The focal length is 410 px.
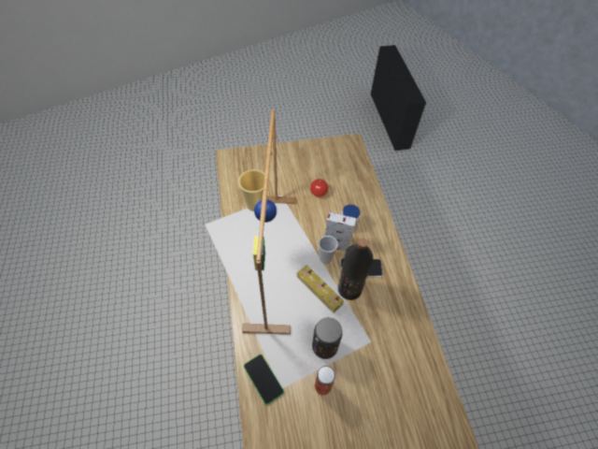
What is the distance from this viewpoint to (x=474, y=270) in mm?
2268

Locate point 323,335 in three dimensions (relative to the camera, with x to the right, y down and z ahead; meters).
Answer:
(0.073, 0.325, 1.214)

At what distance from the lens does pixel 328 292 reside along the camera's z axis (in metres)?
1.419

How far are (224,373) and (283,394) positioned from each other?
0.750 m

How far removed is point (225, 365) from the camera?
1.951 m

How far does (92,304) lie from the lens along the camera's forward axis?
6.918ft

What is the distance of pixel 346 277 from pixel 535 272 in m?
1.485

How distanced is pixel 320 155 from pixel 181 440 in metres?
1.363

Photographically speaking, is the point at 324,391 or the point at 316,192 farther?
the point at 316,192

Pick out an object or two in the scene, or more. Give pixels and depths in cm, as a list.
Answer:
- box [340, 229]: 144.9 cm
- phone [263, 379]: 128.1 cm
- cup [251, 184]: 125.1 cm

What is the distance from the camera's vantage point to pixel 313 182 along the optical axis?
1664 mm

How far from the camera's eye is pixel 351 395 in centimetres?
126.8

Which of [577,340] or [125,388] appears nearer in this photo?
[125,388]

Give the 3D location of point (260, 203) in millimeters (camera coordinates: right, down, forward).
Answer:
(-104, -57, 1114)

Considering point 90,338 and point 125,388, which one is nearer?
point 125,388

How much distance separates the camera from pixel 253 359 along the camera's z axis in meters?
1.314

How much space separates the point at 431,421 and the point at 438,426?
0.024 metres

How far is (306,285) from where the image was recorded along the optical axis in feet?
4.790
